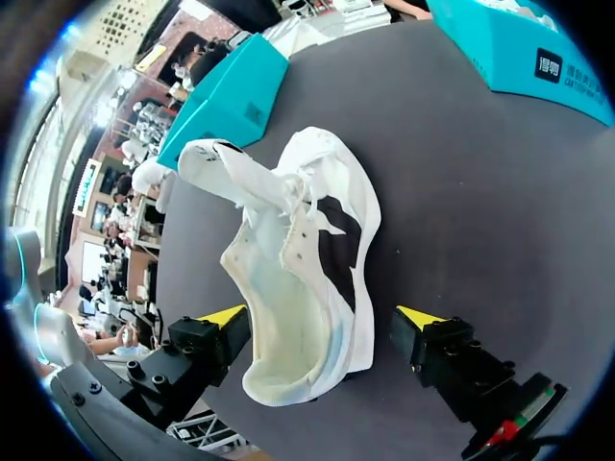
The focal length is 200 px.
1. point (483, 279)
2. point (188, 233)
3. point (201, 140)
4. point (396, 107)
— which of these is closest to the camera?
point (201, 140)

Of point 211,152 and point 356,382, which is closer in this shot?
point 211,152

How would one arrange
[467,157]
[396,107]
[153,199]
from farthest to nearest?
[153,199] → [396,107] → [467,157]

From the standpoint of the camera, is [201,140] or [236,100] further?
[236,100]

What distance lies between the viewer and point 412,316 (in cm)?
9.2

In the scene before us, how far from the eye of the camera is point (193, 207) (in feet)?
1.541

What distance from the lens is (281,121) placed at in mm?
339

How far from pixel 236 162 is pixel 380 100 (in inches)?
9.93

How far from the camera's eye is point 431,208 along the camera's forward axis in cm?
18.2

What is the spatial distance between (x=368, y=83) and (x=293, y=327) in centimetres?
35.5

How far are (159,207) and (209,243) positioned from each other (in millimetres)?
2077

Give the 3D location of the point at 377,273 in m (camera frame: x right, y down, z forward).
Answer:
(0.057, 0.038, 0.200)

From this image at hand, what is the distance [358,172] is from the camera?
20.3 centimetres

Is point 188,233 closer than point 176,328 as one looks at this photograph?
No

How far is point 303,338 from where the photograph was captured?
151 millimetres

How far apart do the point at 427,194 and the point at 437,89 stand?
170 millimetres

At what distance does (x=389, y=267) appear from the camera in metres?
0.194

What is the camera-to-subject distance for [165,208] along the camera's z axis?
5.778 ft

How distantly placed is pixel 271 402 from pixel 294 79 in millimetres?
545

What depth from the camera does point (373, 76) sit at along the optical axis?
0.251 metres

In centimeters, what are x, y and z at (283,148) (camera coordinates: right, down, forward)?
(-6.3, -14.8, 31.4)

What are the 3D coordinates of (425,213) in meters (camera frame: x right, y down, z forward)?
(0.105, -0.023, 0.185)

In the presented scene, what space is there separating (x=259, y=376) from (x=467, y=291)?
191 mm
